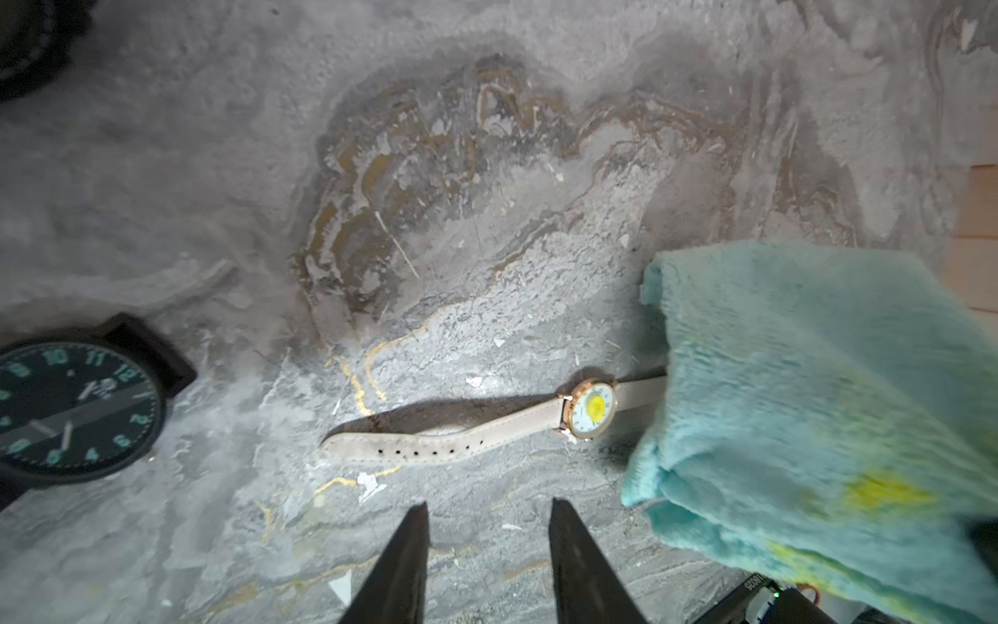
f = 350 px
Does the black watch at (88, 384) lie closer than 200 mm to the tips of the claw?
yes
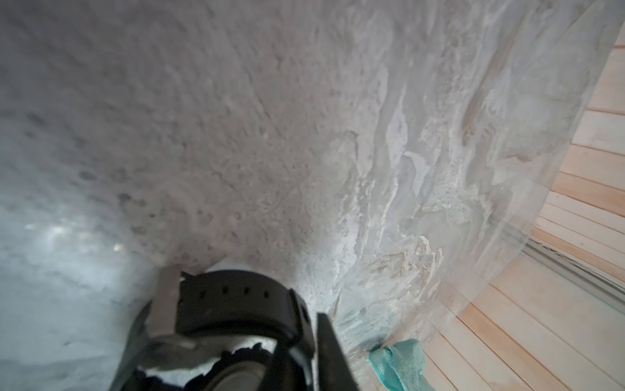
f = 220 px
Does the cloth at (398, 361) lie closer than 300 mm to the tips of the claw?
yes
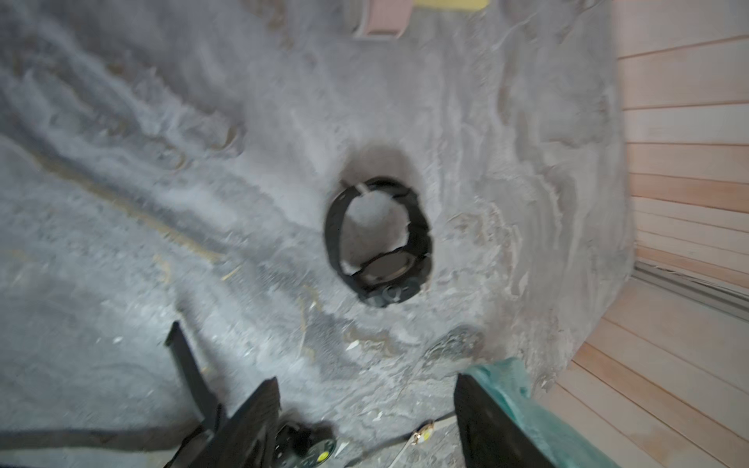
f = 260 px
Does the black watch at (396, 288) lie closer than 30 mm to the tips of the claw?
no
